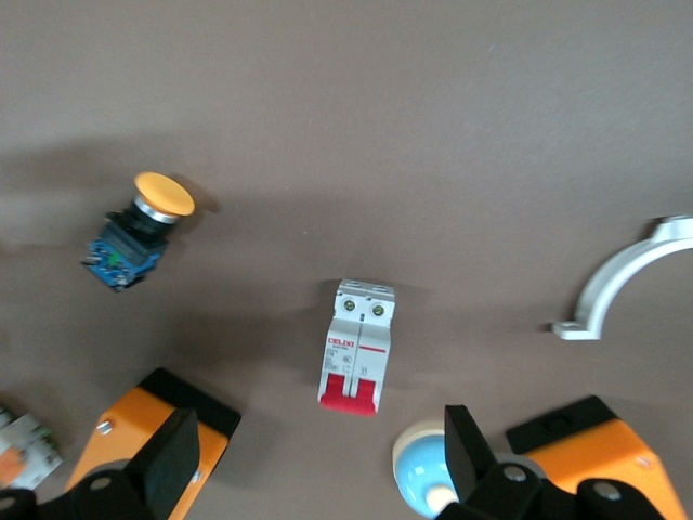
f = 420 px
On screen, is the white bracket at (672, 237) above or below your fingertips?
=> above
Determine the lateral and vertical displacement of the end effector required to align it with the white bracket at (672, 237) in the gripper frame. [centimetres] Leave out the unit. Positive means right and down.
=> [21.1, -6.3]
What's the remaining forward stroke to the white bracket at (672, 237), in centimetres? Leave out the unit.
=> 9.7
